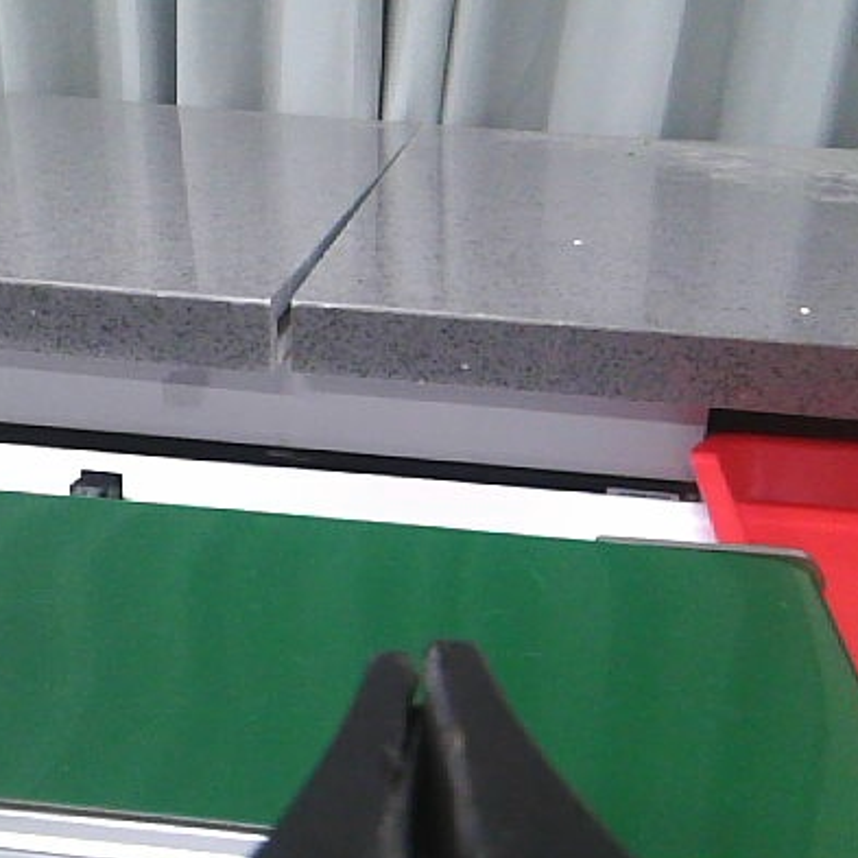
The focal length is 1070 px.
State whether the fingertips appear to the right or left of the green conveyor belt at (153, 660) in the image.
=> right
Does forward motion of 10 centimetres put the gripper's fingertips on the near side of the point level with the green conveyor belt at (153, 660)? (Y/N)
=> Y
